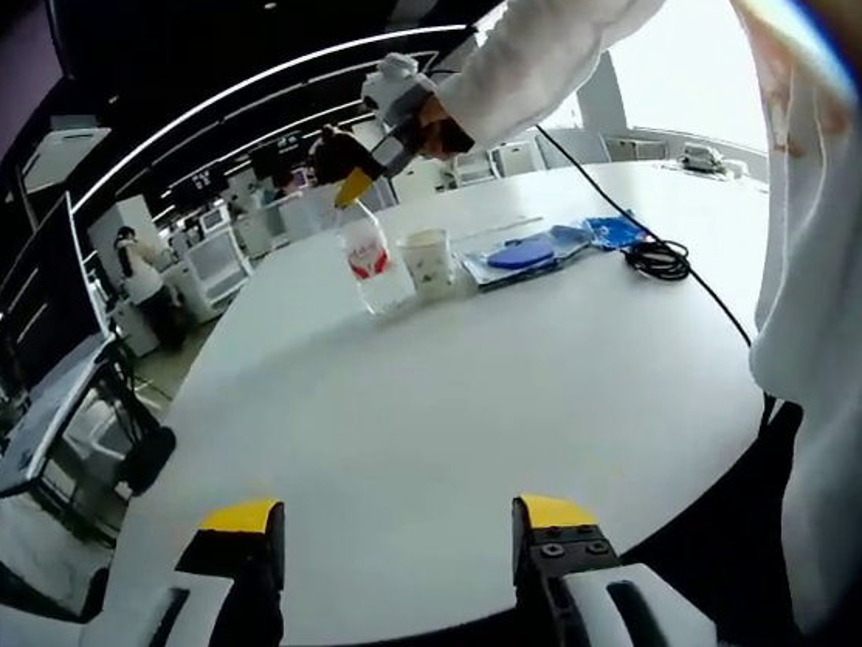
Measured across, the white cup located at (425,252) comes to five centimetres.
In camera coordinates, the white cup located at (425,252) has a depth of thirty-eight centimetres.
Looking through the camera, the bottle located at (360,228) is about thirty-five centimetres away.
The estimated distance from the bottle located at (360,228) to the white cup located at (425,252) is eight centimetres.
